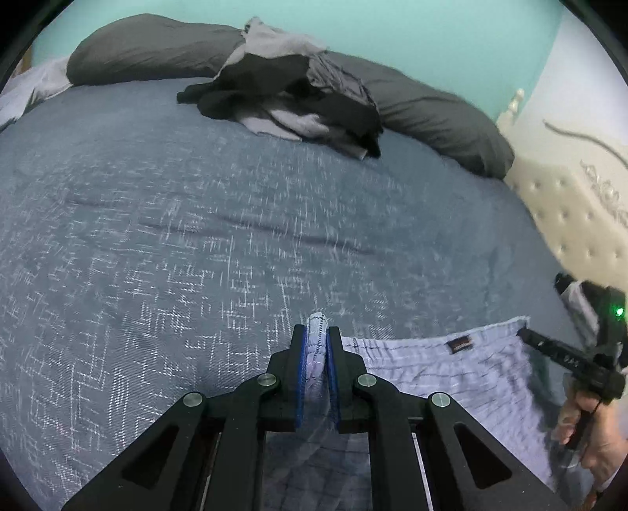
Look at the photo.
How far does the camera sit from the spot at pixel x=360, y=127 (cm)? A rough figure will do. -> 36
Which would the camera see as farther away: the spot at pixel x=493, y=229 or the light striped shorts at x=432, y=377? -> spot at pixel x=493, y=229
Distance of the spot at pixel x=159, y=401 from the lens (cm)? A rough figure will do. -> 9
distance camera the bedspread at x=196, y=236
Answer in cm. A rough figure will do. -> 17
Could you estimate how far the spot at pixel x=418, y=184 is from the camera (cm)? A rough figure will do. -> 42
